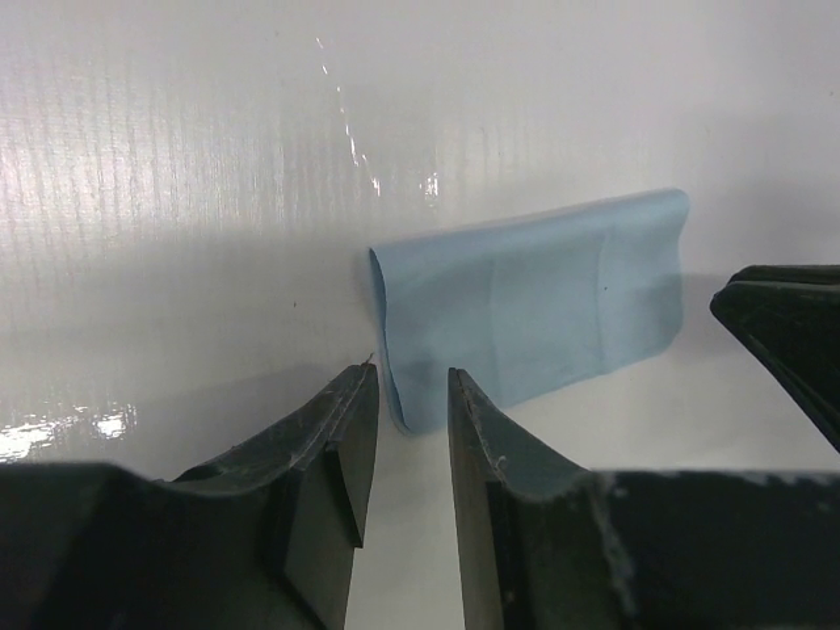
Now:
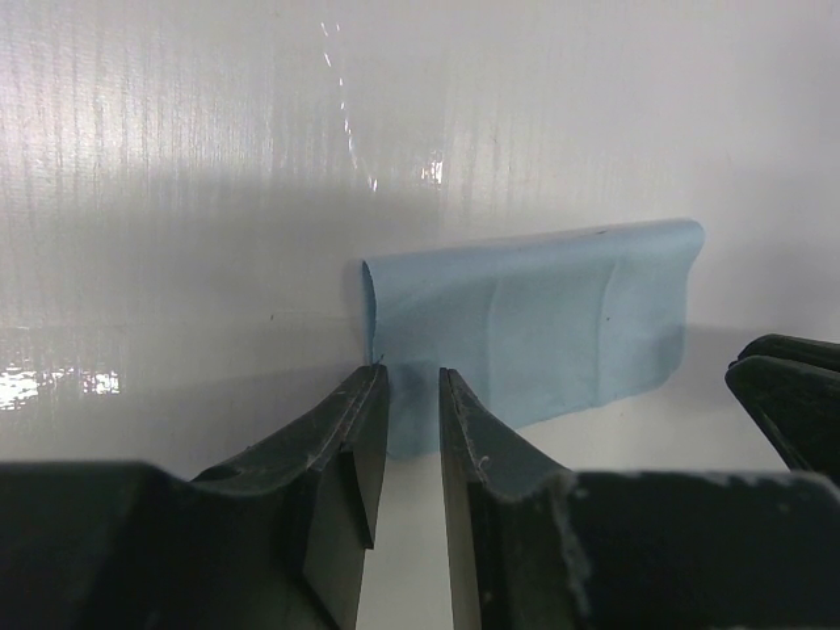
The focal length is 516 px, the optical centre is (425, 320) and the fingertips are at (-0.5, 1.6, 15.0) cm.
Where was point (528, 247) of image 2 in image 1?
[522, 225]
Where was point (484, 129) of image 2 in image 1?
[472, 119]
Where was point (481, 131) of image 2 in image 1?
[469, 122]
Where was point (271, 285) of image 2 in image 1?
[289, 277]
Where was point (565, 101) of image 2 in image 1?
[543, 89]
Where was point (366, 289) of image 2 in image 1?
[375, 274]
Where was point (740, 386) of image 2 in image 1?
[724, 312]
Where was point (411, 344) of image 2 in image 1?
[420, 323]
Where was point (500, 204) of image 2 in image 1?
[493, 187]
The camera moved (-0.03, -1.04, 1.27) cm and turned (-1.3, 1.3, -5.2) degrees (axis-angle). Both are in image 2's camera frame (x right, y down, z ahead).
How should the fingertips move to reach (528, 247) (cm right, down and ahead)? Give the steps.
Same point in image 1: (522, 225)
Lens distortion: small
Corrected for the turn = (522, 225) rotated by (1.3, -1.3, 5.2) degrees = (519, 222)
Shift in y = 222 - 247 = -25 px
Pixels from centre = 222 - 320 = -98 px
Depth = (focal length × move down - pixels from centre × move ahead) / shift = (516 × (-1.04) - (-98) × 1.27) / (-25) = (-536.64 - (-124.46)) / (-25) = -412.18 / (-25) = 16.5 cm
Right of the camera = (x - centre x) × depth / focal length = (528 - 425) × 16.5 / 516 = 3.3 cm
Down from the camera = (y - centre y) × depth / focal length = (247 - 320) × 16.5 / 516 = -2.3 cm
Offset = (right, down, depth) - fingertips = (3.3, -2.3, 16.5) - (-0.5, 1.6, 15.0) = (3.8, -3.9, 1.5) cm
Between the fingers? no
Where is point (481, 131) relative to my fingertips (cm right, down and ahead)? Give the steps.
Same point in image 1: (469, 122)
Lens distortion: small
Corrected for the turn = (469, 122) rotated by (1.3, -1.3, 5.2) degrees = (476, 113)
Shift in y = 113 - 131 = -18 px
Pixels from centre = 113 - 320 = -207 px
Depth = (focal length × move down - pixels from centre × move ahead) / shift = (516 × (-1.04) - (-207) × 1.27) / (-18) = (-536.64 - (-262.89)) / (-18) = -273.75 / (-18) = 15.2 cm
Right of the camera = (x - centre x) × depth / focal length = (481 - 425) × 15.2 / 516 = 1.6 cm
Down from the camera = (y - centre y) × depth / focal length = (131 - 320) × 15.2 / 516 = -5.6 cm
Offset = (right, down, depth) - fingertips = (1.6, -5.6, 15.2) - (-0.5, 1.6, 15.0) = (2.1, -7.2, 0.2) cm
Between the fingers? no
